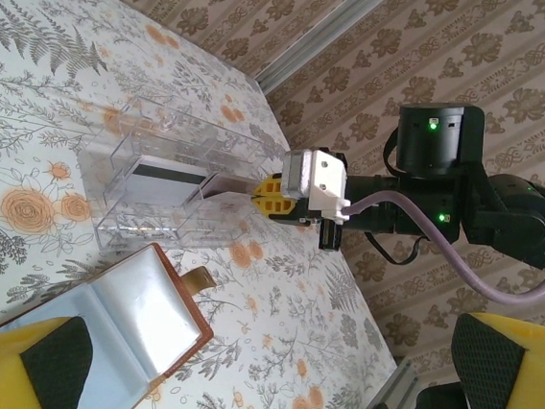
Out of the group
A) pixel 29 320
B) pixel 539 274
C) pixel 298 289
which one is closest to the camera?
pixel 29 320

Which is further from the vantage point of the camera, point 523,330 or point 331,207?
point 331,207

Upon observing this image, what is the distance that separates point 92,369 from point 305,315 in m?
0.339

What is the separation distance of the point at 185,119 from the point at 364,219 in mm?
307

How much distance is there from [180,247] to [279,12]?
24.51 inches

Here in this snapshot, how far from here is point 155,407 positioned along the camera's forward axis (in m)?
0.299

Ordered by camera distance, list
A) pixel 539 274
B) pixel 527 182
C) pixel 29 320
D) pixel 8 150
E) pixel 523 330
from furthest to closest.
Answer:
1. pixel 539 274
2. pixel 527 182
3. pixel 8 150
4. pixel 29 320
5. pixel 523 330

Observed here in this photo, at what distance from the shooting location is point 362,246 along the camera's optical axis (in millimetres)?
834

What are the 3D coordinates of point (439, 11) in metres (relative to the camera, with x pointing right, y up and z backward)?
(0.352, 0.406, -0.777)

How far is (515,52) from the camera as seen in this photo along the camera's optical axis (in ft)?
2.304

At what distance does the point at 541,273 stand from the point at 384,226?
1.557 feet

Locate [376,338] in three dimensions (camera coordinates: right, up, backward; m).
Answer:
(0.194, -0.249, -0.704)

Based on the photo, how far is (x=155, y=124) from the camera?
19.03 inches

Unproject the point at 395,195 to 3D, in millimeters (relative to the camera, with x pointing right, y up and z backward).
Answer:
(106, 8, -323)

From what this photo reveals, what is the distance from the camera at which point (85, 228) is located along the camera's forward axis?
328 millimetres

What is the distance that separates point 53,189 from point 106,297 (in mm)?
109

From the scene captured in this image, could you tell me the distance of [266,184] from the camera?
40.6 centimetres

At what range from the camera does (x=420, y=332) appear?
76.0 cm

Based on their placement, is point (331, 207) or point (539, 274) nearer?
point (331, 207)

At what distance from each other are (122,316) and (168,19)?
605mm

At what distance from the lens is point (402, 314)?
2.559 ft

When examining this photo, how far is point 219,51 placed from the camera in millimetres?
833

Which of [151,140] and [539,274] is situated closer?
[151,140]
